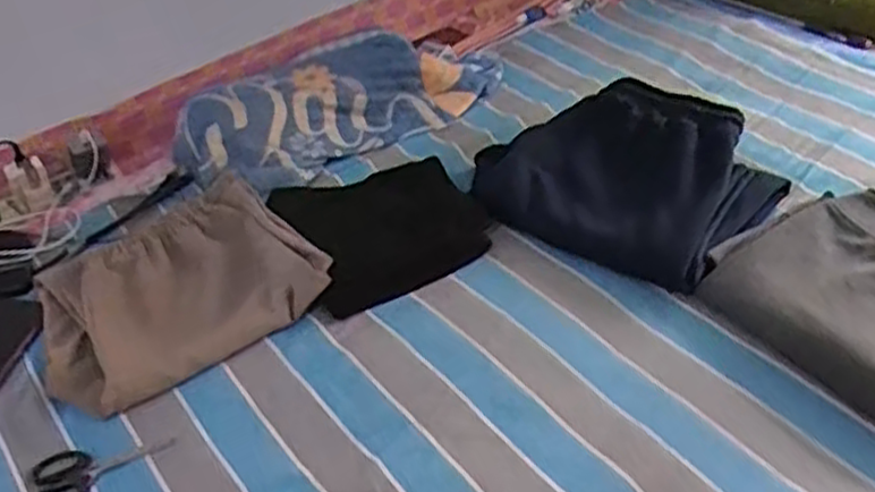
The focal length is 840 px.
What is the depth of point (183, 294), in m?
0.902
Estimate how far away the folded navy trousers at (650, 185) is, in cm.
102.9
